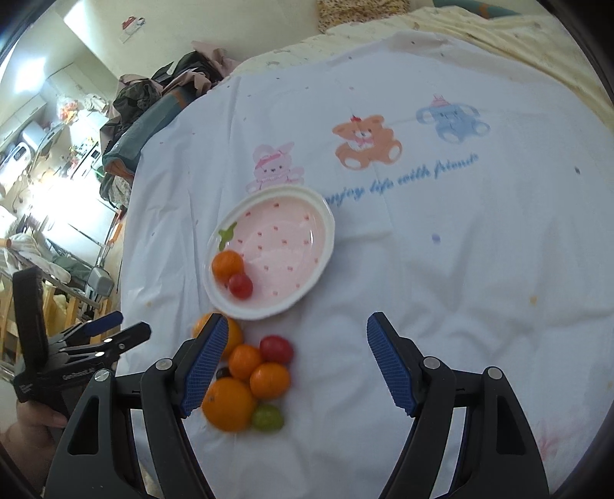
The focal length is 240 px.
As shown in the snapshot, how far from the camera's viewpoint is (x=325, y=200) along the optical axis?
31.6 centimetres

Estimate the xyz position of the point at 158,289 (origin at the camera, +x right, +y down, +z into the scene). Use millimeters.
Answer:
(-234, 58, 347)

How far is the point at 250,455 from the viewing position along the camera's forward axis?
0.184m

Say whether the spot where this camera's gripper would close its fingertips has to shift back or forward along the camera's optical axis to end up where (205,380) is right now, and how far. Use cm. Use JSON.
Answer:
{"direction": "back", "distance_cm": 4.8}

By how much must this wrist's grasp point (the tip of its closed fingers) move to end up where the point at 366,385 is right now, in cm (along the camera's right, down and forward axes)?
(6.4, 8.6, 6.2)

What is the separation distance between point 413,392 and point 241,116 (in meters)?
0.635

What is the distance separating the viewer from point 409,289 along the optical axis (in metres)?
0.217

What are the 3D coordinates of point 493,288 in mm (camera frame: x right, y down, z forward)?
(193, 33, 172)

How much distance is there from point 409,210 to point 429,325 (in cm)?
13.5

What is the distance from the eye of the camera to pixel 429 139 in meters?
0.284

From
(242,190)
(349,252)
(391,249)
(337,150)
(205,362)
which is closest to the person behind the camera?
(205,362)

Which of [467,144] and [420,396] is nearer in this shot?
[420,396]

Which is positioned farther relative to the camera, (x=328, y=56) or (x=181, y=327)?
(x=328, y=56)

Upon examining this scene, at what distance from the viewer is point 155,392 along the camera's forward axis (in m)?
0.056

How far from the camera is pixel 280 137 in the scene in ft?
1.411

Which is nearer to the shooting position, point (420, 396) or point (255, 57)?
point (420, 396)

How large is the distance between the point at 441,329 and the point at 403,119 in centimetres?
32.9

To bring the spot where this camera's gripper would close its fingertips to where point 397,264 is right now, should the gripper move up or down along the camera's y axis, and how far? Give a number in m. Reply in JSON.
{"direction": "up", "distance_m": 0.026}

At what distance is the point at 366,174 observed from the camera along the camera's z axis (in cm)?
30.6

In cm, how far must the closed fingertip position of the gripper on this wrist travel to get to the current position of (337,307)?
12.1

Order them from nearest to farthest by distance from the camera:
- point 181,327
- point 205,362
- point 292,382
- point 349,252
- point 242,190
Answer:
point 205,362 → point 292,382 → point 349,252 → point 181,327 → point 242,190

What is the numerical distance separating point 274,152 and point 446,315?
0.389 m

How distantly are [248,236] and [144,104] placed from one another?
2.479 feet

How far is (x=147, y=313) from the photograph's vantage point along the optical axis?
1.092 feet

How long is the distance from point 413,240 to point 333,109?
12.89 inches

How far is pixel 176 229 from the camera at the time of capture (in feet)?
1.360

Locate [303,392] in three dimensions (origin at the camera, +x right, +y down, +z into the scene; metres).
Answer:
(0.006, 0.140, 0.212)
